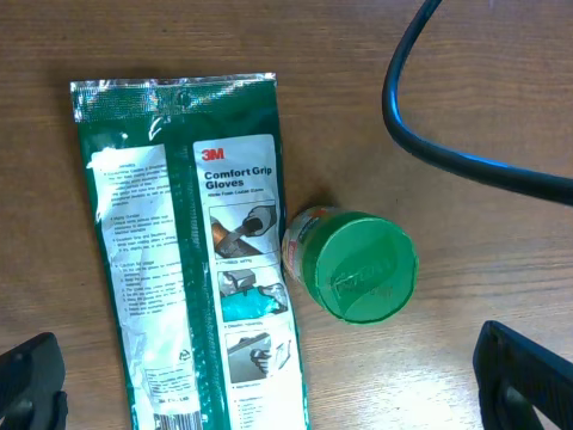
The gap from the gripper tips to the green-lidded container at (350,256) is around 5.5 inches.
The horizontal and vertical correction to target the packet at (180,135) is 2.2 inches left and 0.1 inches up.
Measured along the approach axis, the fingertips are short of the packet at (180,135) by 7.8 inches.
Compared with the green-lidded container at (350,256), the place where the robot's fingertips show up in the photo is lower.
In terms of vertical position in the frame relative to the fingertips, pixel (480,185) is further up.
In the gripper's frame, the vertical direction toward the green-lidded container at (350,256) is down.
